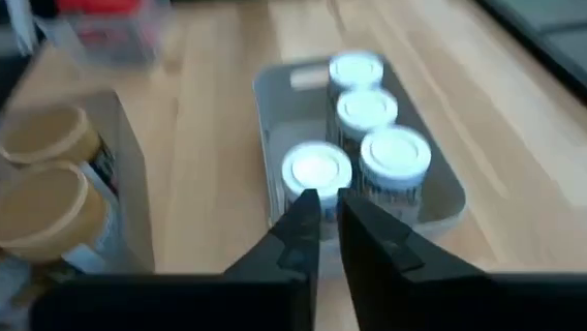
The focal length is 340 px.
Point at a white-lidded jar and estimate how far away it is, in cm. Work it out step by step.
Position in the image: (394, 160)
Edge pixels: (360, 165), (423, 179)
Span in the image = sqrt((423 - 360)^2 + (179 - 165)^2) = 65 px
Physical span: about 4.0 cm
Distance from the camera = focal length * physical span / span in the image = 340 * 4.0 / 65 = 20.9 cm
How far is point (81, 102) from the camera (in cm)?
32.1
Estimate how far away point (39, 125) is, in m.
0.242
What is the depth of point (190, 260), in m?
0.294
